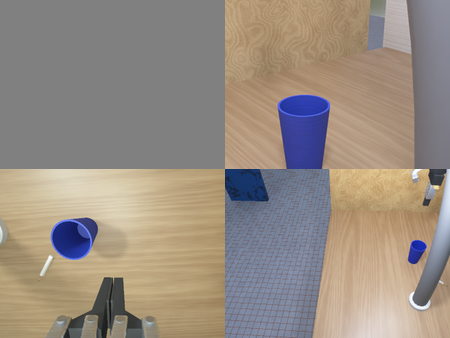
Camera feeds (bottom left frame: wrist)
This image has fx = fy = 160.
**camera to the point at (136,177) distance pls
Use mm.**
roughly 356 mm

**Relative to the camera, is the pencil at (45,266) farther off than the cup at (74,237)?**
yes

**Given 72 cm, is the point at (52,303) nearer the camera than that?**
yes

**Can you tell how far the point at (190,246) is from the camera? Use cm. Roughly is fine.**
roughly 39 cm

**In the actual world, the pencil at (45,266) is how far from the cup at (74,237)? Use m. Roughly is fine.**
roughly 0.13 m

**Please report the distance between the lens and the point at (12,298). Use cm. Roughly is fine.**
roughly 50 cm

